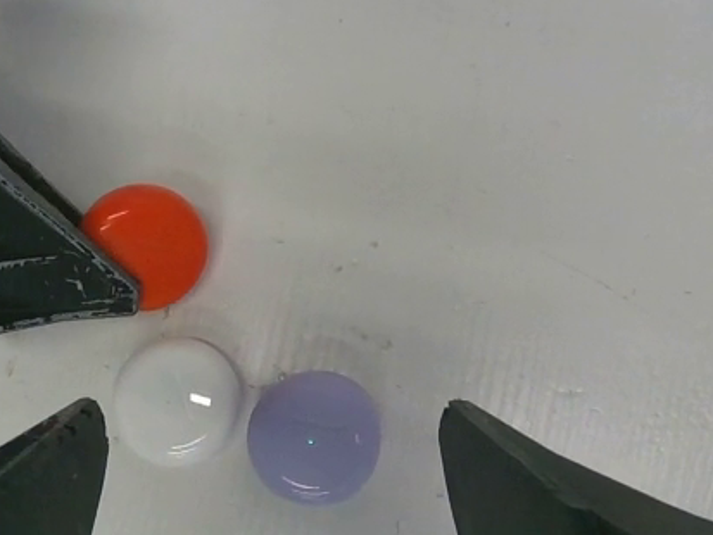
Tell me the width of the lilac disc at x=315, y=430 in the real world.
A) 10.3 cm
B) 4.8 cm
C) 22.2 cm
B) 4.8 cm
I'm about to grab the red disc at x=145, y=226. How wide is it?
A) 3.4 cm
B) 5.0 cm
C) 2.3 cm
A) 3.4 cm
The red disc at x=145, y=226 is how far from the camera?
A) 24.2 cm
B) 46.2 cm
A) 24.2 cm
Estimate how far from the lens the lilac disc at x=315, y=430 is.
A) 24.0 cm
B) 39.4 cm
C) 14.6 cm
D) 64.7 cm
A) 24.0 cm
